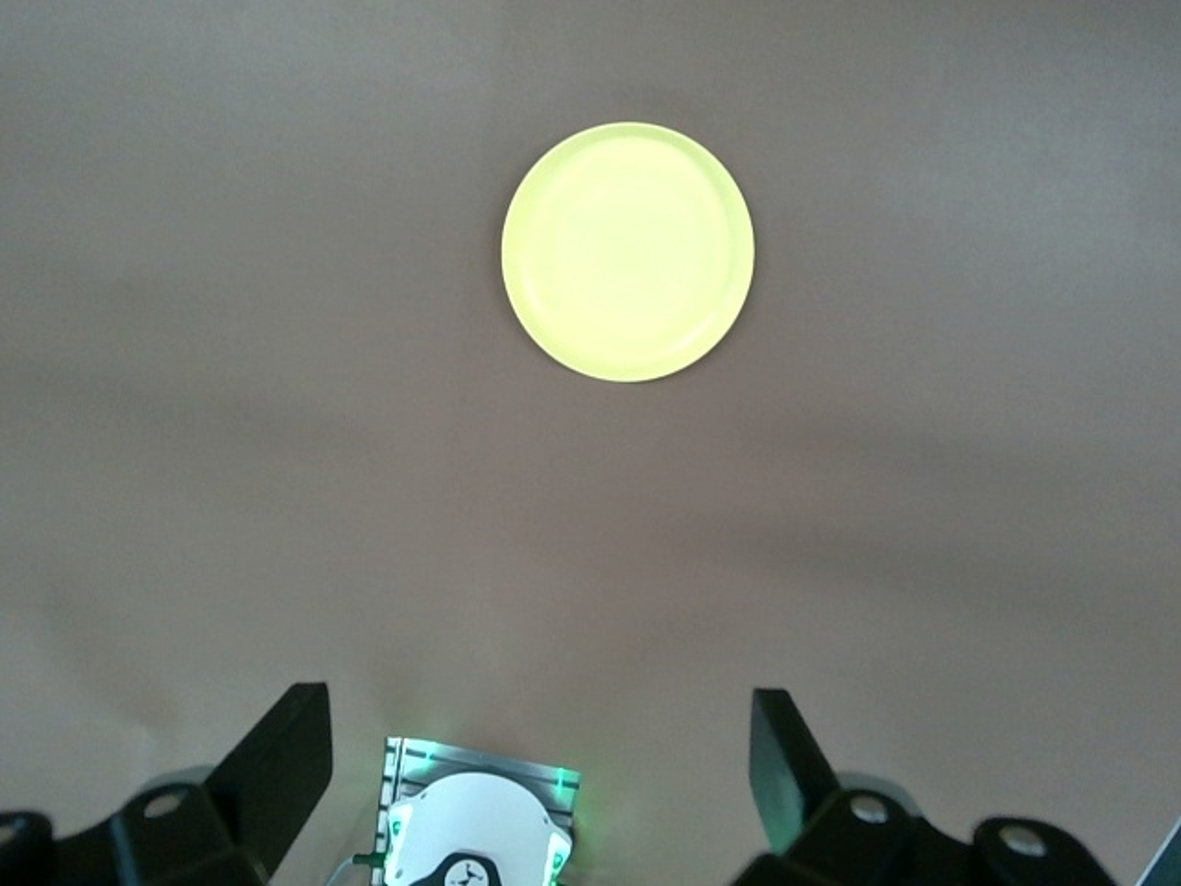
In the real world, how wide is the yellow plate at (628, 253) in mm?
188 mm.
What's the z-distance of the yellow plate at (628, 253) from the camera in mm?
536 mm.
